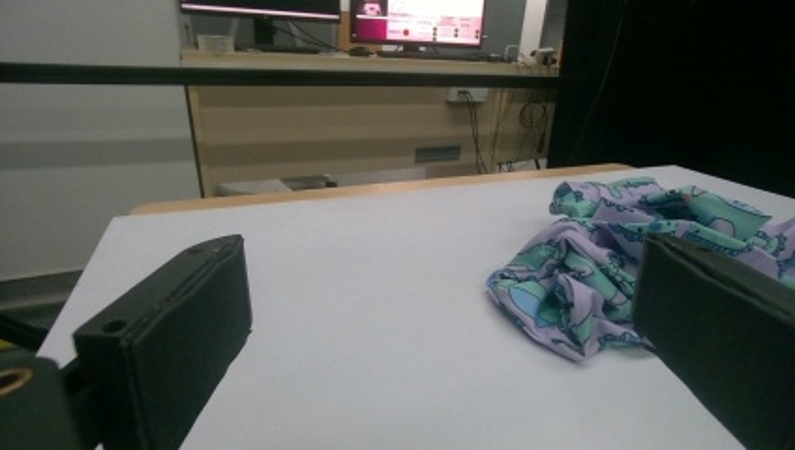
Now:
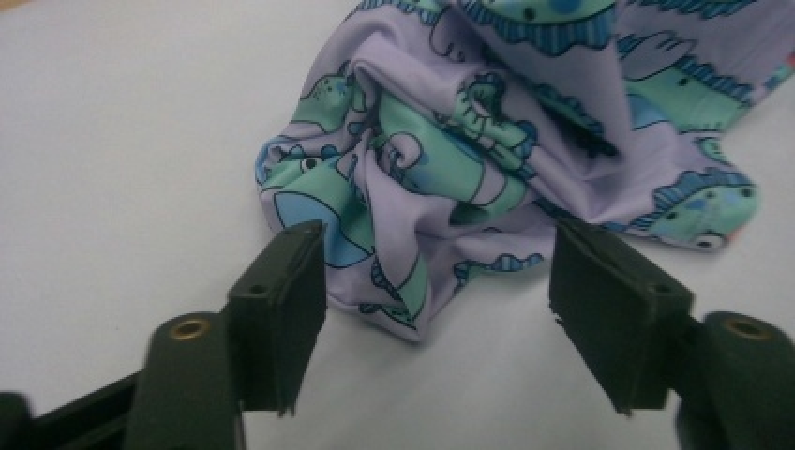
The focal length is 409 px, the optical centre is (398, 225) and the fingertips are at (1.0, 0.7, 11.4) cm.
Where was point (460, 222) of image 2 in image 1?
[605, 311]
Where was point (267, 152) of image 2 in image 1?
[494, 275]
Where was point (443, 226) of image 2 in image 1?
[599, 309]
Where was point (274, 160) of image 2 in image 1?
[499, 279]
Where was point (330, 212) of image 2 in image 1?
[536, 299]
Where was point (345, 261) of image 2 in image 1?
[540, 324]
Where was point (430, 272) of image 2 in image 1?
[592, 326]
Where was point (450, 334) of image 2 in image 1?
[597, 368]
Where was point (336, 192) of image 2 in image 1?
[539, 291]
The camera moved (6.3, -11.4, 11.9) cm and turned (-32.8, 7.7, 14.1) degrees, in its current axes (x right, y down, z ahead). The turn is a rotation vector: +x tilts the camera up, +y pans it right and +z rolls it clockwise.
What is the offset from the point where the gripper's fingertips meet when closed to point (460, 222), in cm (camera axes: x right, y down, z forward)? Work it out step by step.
In image 1: (605, 311)
Lens distortion: small
With the camera's turn undone = (605, 311) rotated by (32.8, -7.7, -14.1) degrees = (538, 23)
Parallax in y = 23 - 222 = -199 px
Pixels from centre = 23 - 225 = -202 px
Depth = (focal length * move down - pixels from centre * move ahead) / parallax = (409 * (-11.4) - (-202) * 11.9) / (-199) = (-4662.6 - (-2403.8)) / (-199) = -2258.8 / (-199) = 11.4 cm
Right of the camera = (x - centre x) * depth / focal length = (460 - 398) * 11.4 / 409 = 1.7 cm
Down from the camera = (y - centre y) * depth / focal length = (222 - 225) * 11.4 / 409 = -0.1 cm
From the fingertips = (right, down, depth) - fingertips = (1.7, -0.1, 11.4) - (1.0, 0.7, 11.4) = (0.7, -0.8, 0.0) cm
Between the fingers? yes
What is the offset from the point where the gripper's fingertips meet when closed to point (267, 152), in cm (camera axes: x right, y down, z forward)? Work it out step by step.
In image 1: (494, 275)
Lens distortion: small
With the camera's turn undone = (494, 275) rotated by (32.8, -7.7, -14.1) degrees = (423, 9)
Parallax in x = 423 - 267 = 156 px
Pixels from centre = 423 - 398 = 25 px
Depth = (focal length * move right - pixels from centre * move ahead) / parallax = (409 * 6.3 - 25 * 11.9) / 156 = (2576.7 - 297.5) / 156 = 2279.2 / 156 = 14.6 cm
Right of the camera = (x - centre x) * depth / focal length = (267 - 398) * 14.6 / 409 = -4.7 cm
Down from the camera = (y - centre y) * depth / focal length = (152 - 225) * 14.6 / 409 = -2.6 cm
From the fingertips = (right, down, depth) - fingertips = (-4.7, -2.6, 14.6) - (1.0, 0.7, 11.4) = (-5.7, -3.3, 3.2) cm
Between the fingers? no
